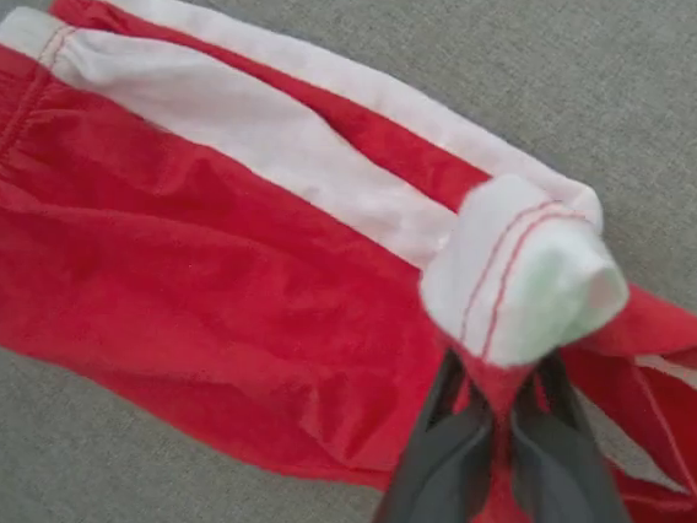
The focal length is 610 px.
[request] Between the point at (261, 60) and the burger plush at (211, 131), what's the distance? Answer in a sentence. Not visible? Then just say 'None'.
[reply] None
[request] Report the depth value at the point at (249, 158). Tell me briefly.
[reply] Maybe 0.218 meters.
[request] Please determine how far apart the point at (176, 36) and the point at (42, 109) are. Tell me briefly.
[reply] roughly 0.050 meters
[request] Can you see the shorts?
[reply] Yes
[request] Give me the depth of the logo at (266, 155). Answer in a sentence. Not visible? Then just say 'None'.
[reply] None
